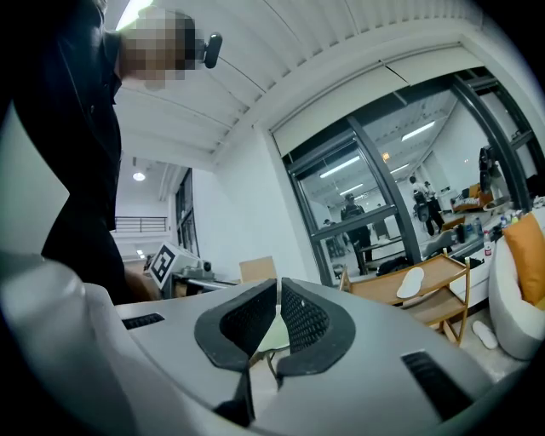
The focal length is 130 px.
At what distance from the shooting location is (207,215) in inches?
88.04

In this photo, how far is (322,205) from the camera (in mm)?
1390

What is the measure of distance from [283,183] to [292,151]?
19.01 inches

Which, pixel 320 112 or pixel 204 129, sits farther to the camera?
pixel 204 129

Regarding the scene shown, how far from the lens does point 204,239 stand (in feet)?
7.532

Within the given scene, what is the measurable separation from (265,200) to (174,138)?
5.747 feet

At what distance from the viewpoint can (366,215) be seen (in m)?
1.006

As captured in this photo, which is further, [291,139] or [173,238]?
[173,238]

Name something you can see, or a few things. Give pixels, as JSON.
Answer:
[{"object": "shelf slipper", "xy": [410, 282]}, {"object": "floor slipper", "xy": [485, 335]}]

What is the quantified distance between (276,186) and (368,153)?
94.5cm

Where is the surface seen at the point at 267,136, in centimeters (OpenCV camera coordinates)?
(-12.2, -102.2, 149.8)

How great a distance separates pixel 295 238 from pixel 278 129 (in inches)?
56.37

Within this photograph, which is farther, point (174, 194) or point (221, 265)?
point (174, 194)

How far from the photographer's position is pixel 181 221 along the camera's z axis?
4.287 m

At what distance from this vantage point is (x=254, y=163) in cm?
148.5

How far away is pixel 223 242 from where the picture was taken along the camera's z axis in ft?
6.097

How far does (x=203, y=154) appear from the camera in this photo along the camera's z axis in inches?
75.92

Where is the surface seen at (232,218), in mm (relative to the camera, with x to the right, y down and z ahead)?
(-628, 33, 1728)
